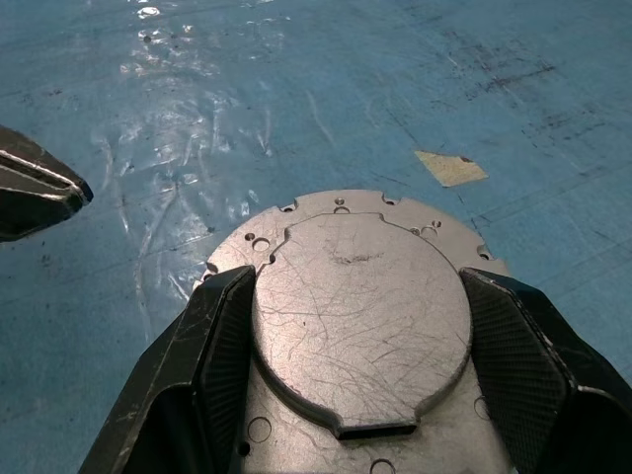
How far away from the viewer does the surface at (26, 375) sit? I need it in millimetres. -> 133 mm.
How far away from the viewer does the surface at (56, 360) sit? I need it in millimetres. -> 136 mm.
How far away from the viewer does the surface at (183, 134) sit? I need it in millimetres. -> 203 mm.
How far away from the viewer does the surface at (607, 133) sit? I need it in millimetres. -> 201 mm.
How far away from the viewer does the surface at (432, 398) sit? I need it in millimetres. -> 80 mm.
How far away from the viewer does the surface at (217, 353) sit? I need it in millimetres. -> 71 mm.
Can you estimate how far the surface at (279, 182) is from the surface at (26, 375)? I need it in millimetres. -> 122 mm.
